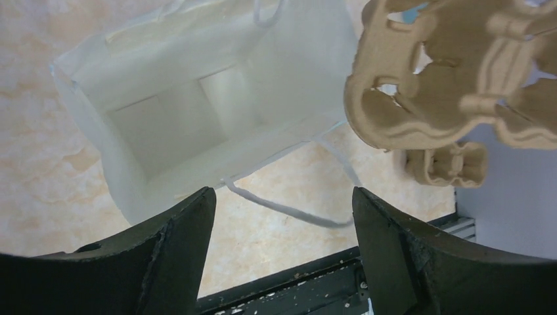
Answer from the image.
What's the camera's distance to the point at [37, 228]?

36.4 centimeters.

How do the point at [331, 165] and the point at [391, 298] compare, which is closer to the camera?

The point at [391, 298].

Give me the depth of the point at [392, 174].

63.3 centimeters.

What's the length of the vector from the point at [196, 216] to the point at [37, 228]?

38.2 centimeters.

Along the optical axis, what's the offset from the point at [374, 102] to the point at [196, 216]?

-5.7 centimeters.

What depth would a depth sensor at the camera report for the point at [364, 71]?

14.5 centimeters.

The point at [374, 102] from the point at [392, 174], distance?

50.2 centimeters.

